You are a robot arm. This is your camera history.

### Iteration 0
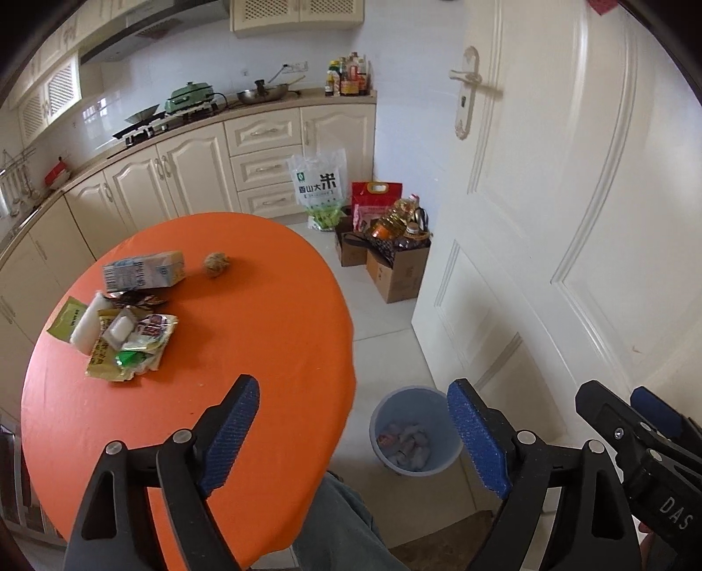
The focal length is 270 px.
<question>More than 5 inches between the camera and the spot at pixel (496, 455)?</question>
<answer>nope</answer>
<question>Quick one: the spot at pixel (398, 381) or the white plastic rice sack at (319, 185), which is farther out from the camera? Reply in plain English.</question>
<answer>From the camera's viewpoint, the farther of the white plastic rice sack at (319, 185) and the spot at pixel (398, 381) is the white plastic rice sack at (319, 185).</answer>

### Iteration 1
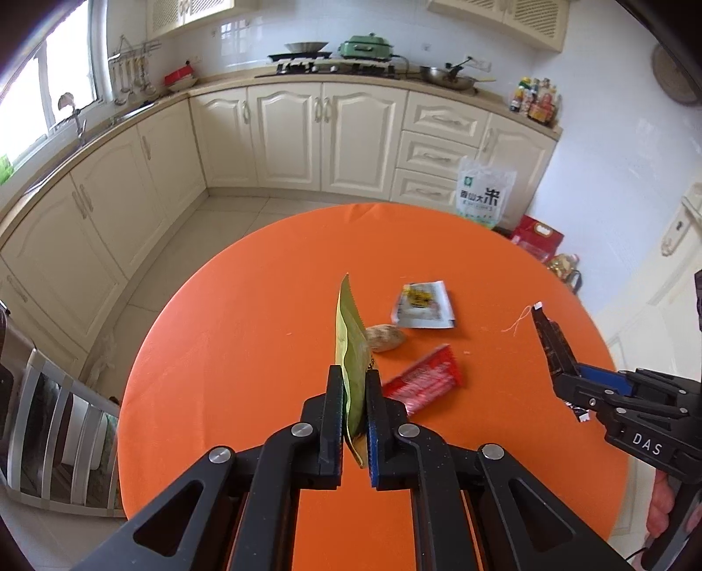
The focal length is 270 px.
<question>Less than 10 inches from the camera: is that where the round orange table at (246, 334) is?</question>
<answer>yep</answer>
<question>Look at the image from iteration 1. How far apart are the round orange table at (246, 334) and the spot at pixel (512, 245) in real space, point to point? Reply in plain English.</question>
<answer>The distance from the round orange table at (246, 334) to the spot at pixel (512, 245) is 12.9 inches.</answer>
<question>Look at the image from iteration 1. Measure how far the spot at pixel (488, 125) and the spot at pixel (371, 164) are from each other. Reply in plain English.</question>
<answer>Taking depth into account, the spot at pixel (488, 125) and the spot at pixel (371, 164) are 24.5 inches apart.</answer>
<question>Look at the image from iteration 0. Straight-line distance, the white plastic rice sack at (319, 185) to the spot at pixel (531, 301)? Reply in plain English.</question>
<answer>The white plastic rice sack at (319, 185) and the spot at pixel (531, 301) sit about 50.0 inches from each other.</answer>
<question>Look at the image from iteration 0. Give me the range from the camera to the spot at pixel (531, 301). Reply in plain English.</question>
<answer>The spot at pixel (531, 301) has a depth from the camera of 17.5 inches.</answer>
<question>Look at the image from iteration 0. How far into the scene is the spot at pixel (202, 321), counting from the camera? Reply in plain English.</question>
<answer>The spot at pixel (202, 321) lies at roughly 11.3 inches from the camera.</answer>
